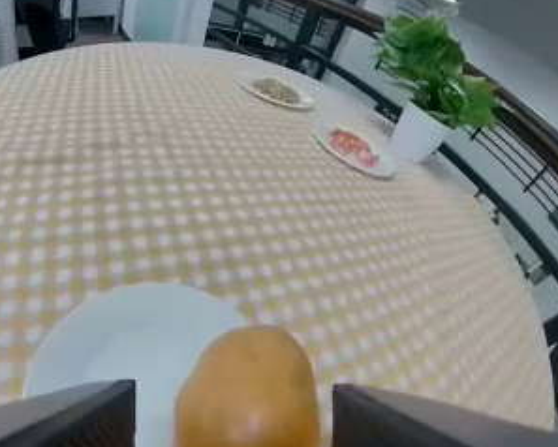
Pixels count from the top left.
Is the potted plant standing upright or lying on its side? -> Standing upright
What distance separates pixel <329, 254> from the white plate at <115, 359>? Answer in a sentence. -> The vector from pixel <329, 254> to the white plate at <115, 359> has a length of 21.3 cm.
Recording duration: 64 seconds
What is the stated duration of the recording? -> 64 seconds
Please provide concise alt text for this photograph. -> A gripper with a rounded orange-yellow object between its jaws above a table with a checked cloth, plates and a potted plant.
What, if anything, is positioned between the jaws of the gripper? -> A rounded, orange-yellow object resembling a fruit is between the jaws.
